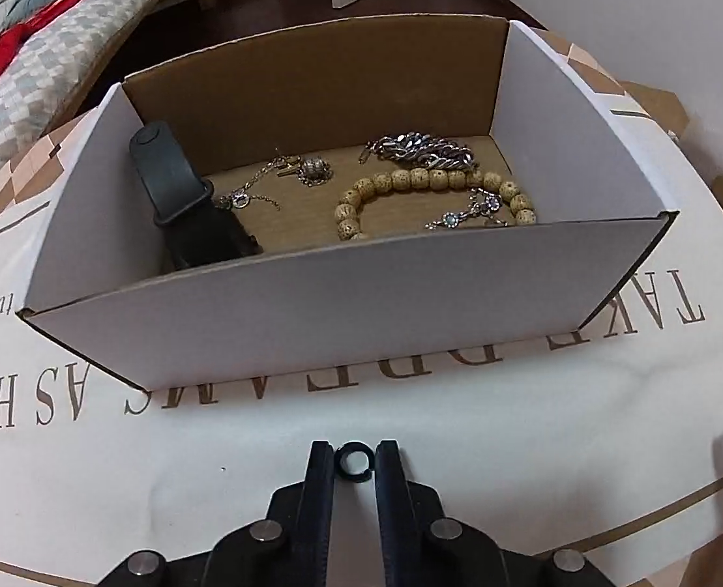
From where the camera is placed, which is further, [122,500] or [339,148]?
[339,148]

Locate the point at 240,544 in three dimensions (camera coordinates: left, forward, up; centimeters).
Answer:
(2.5, 6.6, -5.0)

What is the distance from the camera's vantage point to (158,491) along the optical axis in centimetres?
12.1

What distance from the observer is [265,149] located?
0.191 m

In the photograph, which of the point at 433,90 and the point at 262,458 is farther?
the point at 433,90

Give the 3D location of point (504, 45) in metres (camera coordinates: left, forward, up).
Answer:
(-0.066, 0.152, 0.117)

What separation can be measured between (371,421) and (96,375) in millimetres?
122

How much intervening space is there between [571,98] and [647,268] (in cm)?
9.1

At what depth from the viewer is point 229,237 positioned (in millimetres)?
143

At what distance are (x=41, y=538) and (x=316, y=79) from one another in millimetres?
242

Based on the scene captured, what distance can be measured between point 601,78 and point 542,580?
1.077 ft

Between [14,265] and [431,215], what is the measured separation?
25.7cm

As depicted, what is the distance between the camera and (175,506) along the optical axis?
119 millimetres

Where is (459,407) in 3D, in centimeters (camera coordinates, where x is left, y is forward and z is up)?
(-3.4, 13.1, -3.9)

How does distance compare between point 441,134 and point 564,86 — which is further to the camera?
point 441,134

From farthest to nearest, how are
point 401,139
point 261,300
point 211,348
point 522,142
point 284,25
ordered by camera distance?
point 284,25
point 401,139
point 522,142
point 211,348
point 261,300

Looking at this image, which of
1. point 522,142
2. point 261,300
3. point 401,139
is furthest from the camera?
point 401,139

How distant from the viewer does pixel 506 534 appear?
10.8 centimetres

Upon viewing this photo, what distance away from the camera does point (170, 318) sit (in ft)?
0.310

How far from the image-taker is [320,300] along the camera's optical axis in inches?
3.85

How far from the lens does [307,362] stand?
0.134 m

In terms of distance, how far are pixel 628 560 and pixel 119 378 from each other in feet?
0.661

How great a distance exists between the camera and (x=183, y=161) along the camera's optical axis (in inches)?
5.13
